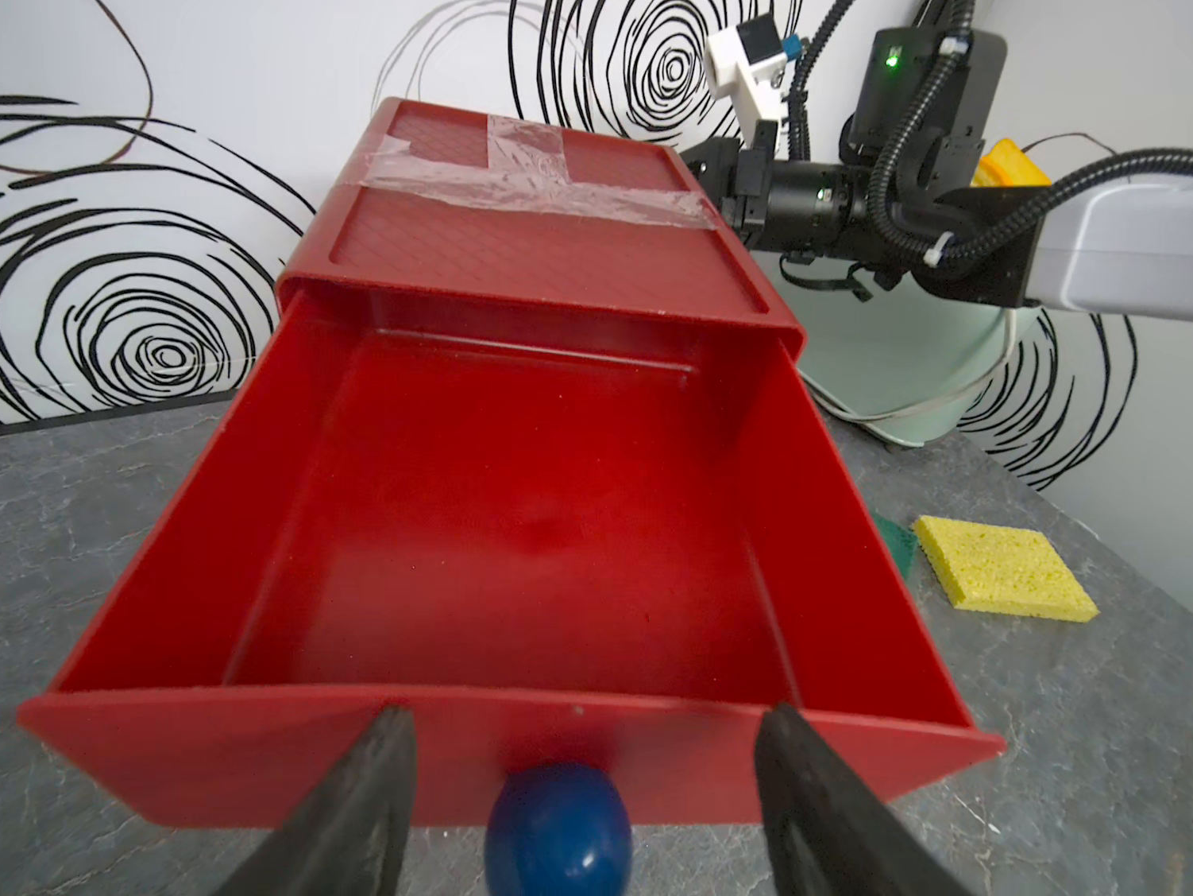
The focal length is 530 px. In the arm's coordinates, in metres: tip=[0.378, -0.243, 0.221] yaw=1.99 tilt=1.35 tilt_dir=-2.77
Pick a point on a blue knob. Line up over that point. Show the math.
Blue knob: pixel (558, 824)
Spot straight below the gripper: (558, 785)
Gap right in the picture ~ 0.001 m
Gap up in the picture ~ -0.006 m
Picture right, in the arm's axes = (cos(yaw), sin(yaw)) = (cos(1.99), sin(1.99)) = (-0.407, 0.913)
Picture up, in the arm's axes = (-sin(yaw), cos(yaw)) = (-0.913, -0.407)
Move = gap right * picture right + gap up * picture up = 0.001 * (-0.407, 0.913) + (-0.006) * (-0.913, -0.407) = (0.005, 0.003) m
New position = tip + move = (0.378, -0.243) + (0.005, 0.003) = (0.383, -0.240) m
Length of the move = sqrt(0.005**2 + 0.003**2) = 0.006 m
Lined up before the move (within 0.02 m)? 0.006 < 0.02, so yes
